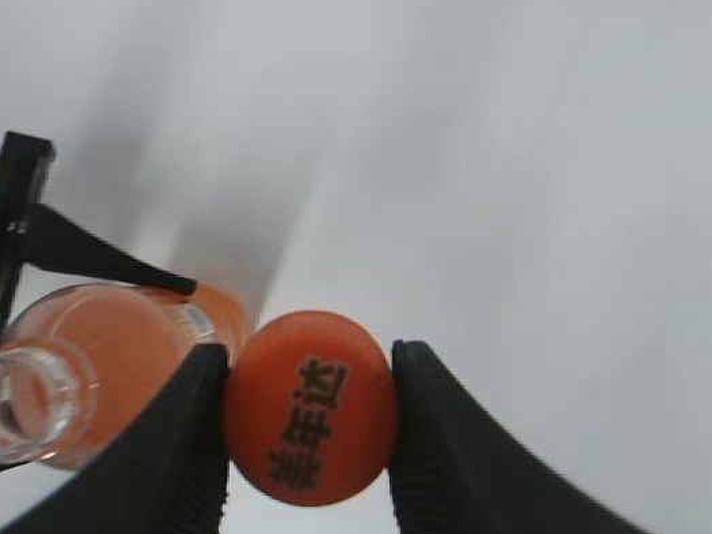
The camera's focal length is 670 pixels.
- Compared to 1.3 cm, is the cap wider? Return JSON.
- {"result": true}
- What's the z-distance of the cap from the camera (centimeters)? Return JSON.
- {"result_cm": 10.2}
